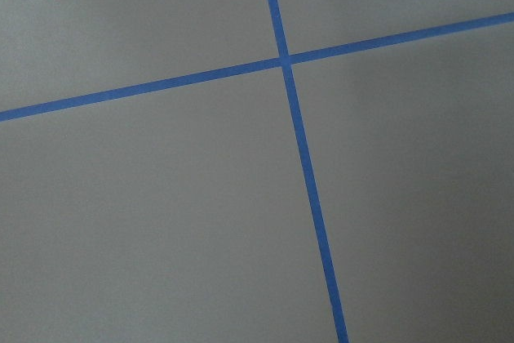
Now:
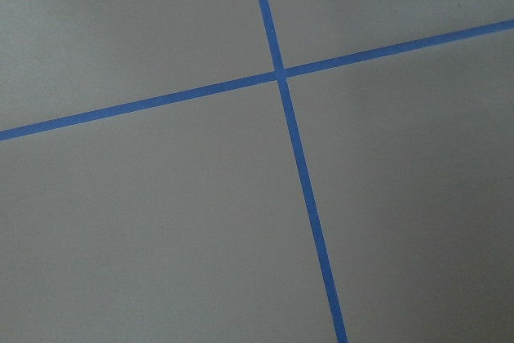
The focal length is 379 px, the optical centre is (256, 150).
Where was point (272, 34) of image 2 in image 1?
[278, 20]
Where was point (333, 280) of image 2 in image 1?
[333, 270]
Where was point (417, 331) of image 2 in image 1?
[417, 323]
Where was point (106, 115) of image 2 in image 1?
[106, 98]
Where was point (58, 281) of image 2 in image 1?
[55, 265]
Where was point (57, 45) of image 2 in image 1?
[58, 25]
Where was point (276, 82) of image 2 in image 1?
[280, 68]
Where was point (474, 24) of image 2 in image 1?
[483, 14]
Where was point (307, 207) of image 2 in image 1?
[309, 195]
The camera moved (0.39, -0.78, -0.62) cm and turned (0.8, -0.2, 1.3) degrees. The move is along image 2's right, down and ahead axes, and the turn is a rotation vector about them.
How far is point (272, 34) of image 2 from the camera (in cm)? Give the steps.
Same point in image 1: (278, 20)
Lens distortion: small
Without the rotation = (278, 20) rotated by (-0.8, 0.2, -1.3) degrees = (276, 25)
Parallax in y = 25 - 34 = -9 px, too small to triangulate
Estimated depth ≈ 41.1 cm
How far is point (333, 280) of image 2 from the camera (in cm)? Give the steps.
Same point in image 1: (333, 270)
Lens distortion: small
Without the rotation = (333, 270) rotated by (-0.8, 0.2, -1.3) degrees = (338, 274)
Parallax in y = 274 - 280 = -6 px, too small to triangulate
Estimated depth ≈ 39.0 cm
